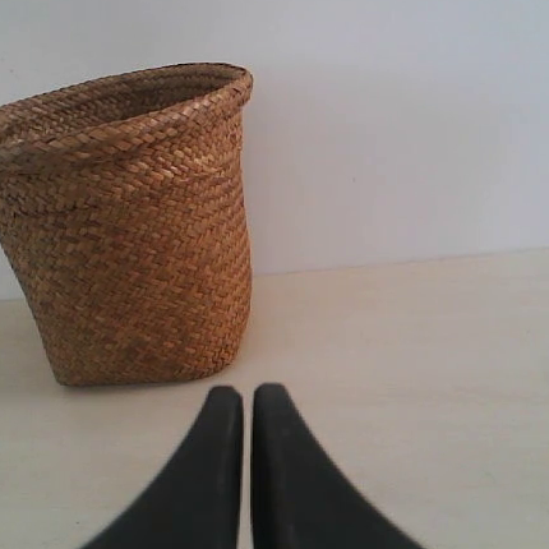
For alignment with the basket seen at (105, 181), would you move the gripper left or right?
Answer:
left
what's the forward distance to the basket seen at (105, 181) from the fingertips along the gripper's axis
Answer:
0.338 metres
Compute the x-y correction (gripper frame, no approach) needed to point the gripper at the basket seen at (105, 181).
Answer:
0.100 metres to the left and 0.031 metres down
